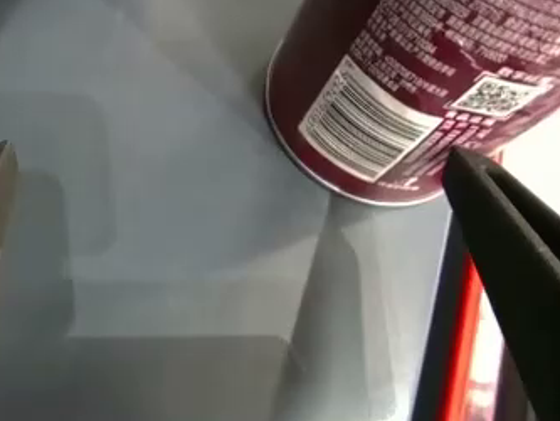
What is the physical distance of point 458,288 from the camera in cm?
16.2

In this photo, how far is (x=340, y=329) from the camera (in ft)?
0.475

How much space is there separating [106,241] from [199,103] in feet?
0.162

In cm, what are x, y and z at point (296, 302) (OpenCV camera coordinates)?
(0.4, 2.3, 14.4)

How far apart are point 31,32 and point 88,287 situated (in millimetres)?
80

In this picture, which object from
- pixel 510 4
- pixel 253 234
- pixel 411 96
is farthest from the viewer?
pixel 253 234

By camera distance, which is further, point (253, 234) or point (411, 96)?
point (253, 234)

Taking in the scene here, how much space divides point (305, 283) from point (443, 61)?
0.214 feet

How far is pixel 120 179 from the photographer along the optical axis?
0.144 metres

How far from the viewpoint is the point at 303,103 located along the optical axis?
14.2 centimetres

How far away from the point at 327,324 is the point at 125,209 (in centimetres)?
6.0

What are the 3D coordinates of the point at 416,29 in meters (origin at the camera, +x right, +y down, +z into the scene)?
(0.024, -0.033, 0.105)

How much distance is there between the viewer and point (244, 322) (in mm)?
139

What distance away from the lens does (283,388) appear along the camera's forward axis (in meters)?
0.136

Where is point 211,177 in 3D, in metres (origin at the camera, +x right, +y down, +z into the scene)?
(-0.019, -0.009, 0.151)

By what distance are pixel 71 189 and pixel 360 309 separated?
8.2cm

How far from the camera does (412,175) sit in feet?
0.473

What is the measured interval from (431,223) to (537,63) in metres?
0.066

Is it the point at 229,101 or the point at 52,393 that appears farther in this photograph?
the point at 229,101

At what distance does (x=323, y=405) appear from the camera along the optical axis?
13.7cm

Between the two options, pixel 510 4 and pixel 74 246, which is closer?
pixel 510 4

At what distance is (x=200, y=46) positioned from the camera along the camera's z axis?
165 mm

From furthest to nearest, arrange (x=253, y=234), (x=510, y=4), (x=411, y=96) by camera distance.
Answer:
1. (x=253, y=234)
2. (x=411, y=96)
3. (x=510, y=4)
